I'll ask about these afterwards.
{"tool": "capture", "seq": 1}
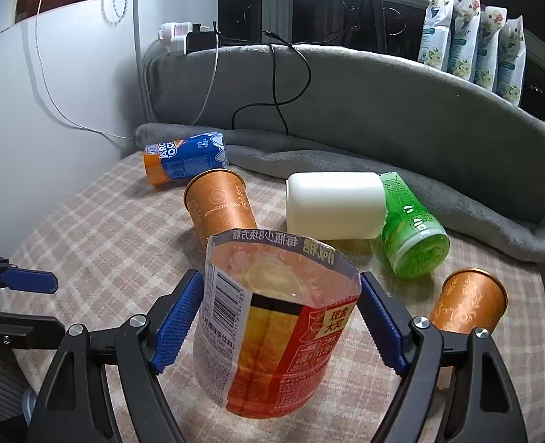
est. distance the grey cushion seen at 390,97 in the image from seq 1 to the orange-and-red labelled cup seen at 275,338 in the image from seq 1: 30.0 centimetres
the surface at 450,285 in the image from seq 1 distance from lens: 15.0 centimetres
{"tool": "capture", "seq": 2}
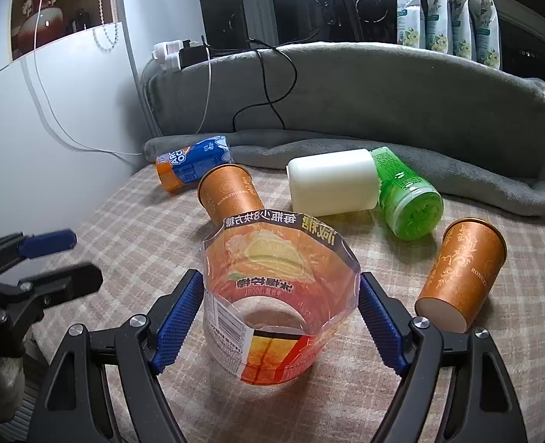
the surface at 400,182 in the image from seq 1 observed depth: 23.4 centimetres
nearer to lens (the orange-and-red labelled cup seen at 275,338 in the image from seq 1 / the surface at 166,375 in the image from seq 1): the orange-and-red labelled cup seen at 275,338 in the image from seq 1
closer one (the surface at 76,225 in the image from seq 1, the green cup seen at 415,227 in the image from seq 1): the green cup seen at 415,227 in the image from seq 1
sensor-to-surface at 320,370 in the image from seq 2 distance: 14.6 centimetres
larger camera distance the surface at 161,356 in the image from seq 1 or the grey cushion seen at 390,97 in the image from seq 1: the grey cushion seen at 390,97 in the image from seq 1
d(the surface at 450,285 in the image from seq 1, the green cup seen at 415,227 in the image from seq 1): 6.2 centimetres
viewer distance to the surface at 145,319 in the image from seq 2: 7.1 centimetres
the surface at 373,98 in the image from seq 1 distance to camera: 25.6 centimetres
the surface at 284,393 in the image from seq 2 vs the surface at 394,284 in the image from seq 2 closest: the surface at 284,393 in the image from seq 2
